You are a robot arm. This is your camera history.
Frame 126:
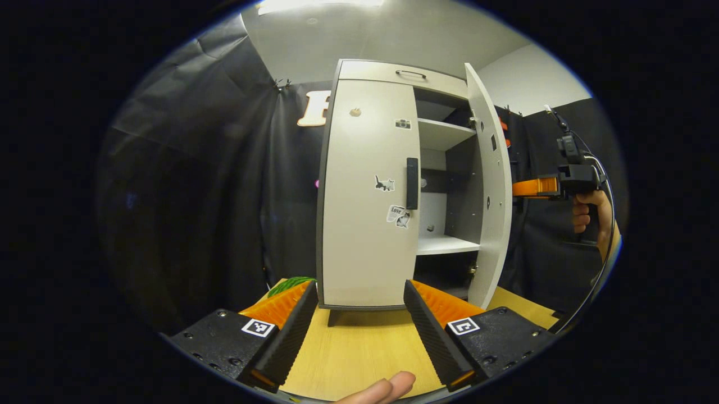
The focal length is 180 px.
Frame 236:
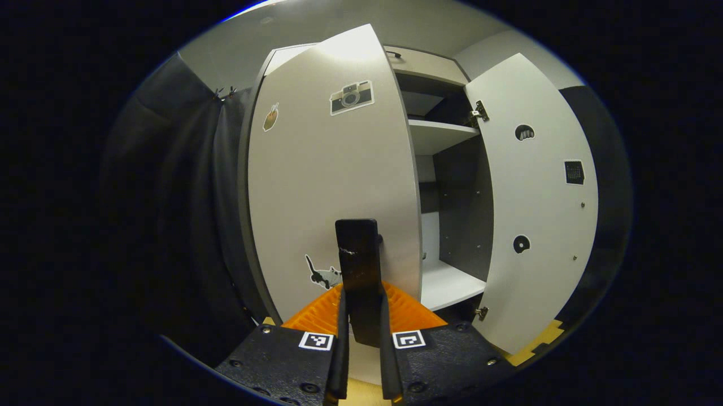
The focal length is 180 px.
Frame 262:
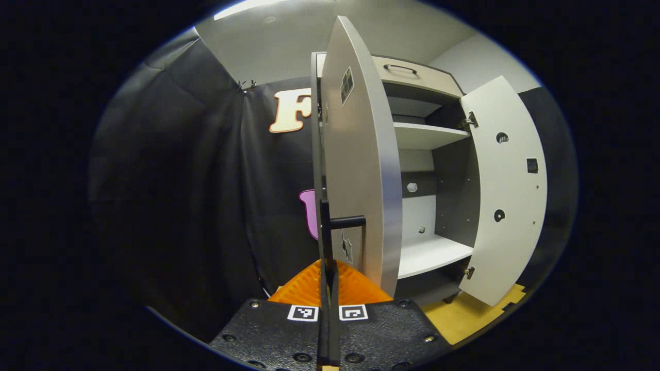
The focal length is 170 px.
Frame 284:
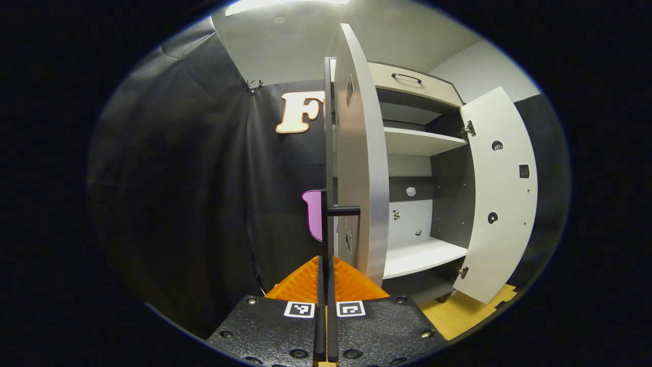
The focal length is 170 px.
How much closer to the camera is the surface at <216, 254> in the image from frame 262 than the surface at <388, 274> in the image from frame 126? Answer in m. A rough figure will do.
0.24

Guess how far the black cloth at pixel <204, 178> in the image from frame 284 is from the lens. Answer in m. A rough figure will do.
0.21

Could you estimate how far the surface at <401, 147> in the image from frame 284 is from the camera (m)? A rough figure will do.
0.23

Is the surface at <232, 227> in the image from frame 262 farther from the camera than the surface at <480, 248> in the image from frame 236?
yes

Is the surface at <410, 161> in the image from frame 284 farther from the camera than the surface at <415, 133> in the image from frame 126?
no

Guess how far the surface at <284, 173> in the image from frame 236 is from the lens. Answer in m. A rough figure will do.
0.14

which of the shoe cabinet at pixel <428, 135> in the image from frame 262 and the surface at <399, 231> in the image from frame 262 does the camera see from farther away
shoe cabinet at pixel <428, 135> in the image from frame 262

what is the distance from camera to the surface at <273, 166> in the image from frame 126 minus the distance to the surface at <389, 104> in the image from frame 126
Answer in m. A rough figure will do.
0.38

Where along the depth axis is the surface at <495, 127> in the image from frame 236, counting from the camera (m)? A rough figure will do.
0.12

